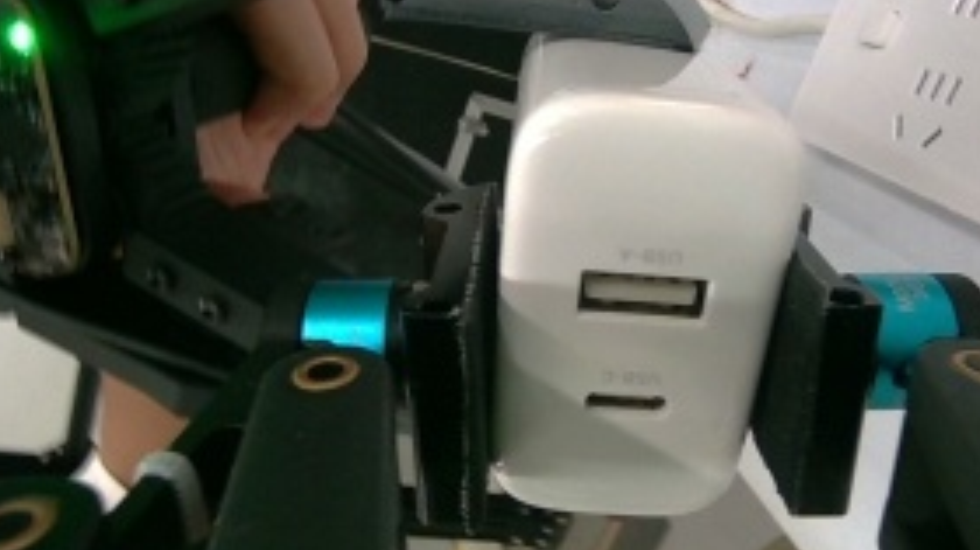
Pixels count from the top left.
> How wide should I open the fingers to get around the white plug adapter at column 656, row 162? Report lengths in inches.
1.2 in
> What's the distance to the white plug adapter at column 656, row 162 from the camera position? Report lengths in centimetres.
8.2 cm
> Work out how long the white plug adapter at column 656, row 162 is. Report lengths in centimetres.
6.2 cm
